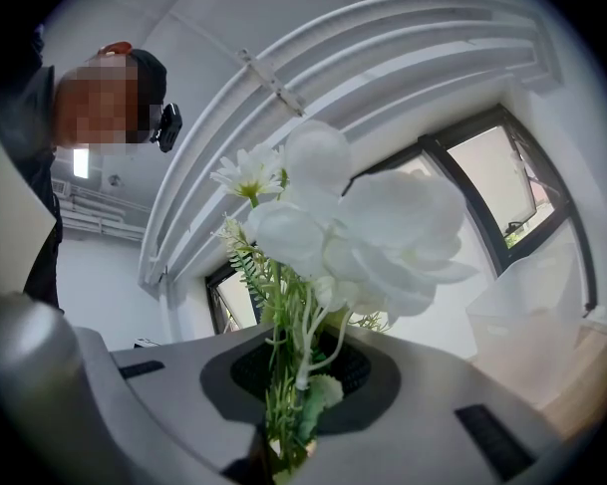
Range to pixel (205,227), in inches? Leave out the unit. 45.8
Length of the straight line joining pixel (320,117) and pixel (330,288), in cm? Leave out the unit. 88.0
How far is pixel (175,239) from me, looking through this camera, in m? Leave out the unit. 1.161
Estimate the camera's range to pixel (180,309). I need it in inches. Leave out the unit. 61.9
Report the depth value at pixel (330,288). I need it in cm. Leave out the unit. 8.3
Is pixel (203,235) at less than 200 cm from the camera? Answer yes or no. yes
